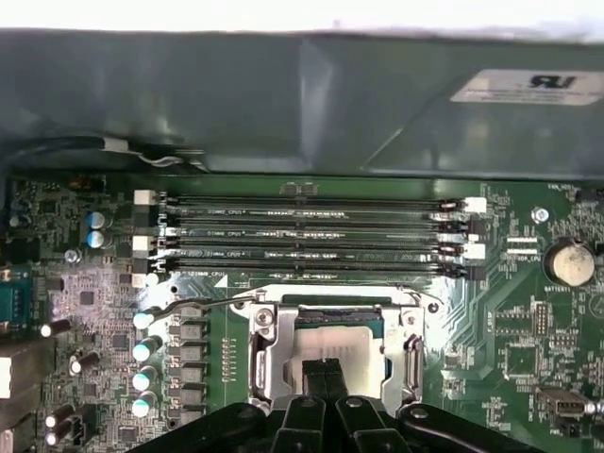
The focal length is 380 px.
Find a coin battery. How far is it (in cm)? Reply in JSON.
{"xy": [570, 262], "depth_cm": 17.7}
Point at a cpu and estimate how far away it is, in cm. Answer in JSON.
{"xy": [342, 342], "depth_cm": 17.7}
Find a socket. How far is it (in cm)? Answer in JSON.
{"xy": [267, 354], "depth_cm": 17.0}
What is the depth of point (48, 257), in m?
0.18
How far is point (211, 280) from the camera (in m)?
0.18
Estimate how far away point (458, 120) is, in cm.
9.6
